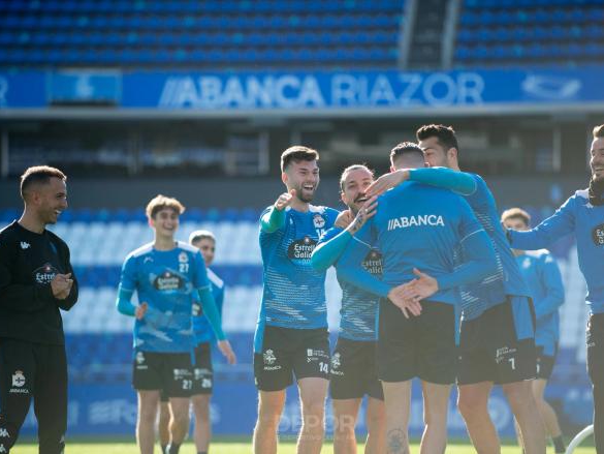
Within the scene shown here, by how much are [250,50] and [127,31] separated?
3142mm

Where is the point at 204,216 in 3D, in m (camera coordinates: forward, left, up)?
(39.57, 1.82, 0.19)

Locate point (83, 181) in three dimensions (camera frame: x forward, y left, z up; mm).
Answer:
(40526, 4192, 870)

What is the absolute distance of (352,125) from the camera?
43682mm

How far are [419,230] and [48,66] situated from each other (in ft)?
104

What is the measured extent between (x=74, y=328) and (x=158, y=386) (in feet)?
61.2

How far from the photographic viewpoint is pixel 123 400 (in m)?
33.2

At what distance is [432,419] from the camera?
1274 cm

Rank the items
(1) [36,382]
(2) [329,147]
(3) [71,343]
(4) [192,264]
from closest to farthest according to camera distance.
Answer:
(1) [36,382] < (4) [192,264] < (3) [71,343] < (2) [329,147]

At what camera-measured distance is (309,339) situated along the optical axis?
51.3 feet

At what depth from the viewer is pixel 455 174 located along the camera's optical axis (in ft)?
42.5

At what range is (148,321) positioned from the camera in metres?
19.6

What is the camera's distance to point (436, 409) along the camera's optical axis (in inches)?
498

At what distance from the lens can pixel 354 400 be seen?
15412 millimetres

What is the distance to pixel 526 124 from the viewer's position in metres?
43.6

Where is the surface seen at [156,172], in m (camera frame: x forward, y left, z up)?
(44.71, 3.08, 1.16)

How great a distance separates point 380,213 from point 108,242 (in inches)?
1070

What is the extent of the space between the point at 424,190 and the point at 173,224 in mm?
7335

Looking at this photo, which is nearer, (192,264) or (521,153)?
(192,264)

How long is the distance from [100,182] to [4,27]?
256 inches

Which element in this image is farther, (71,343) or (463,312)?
(71,343)

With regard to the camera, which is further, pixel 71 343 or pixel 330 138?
pixel 330 138

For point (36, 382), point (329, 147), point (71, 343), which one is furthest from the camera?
point (329, 147)
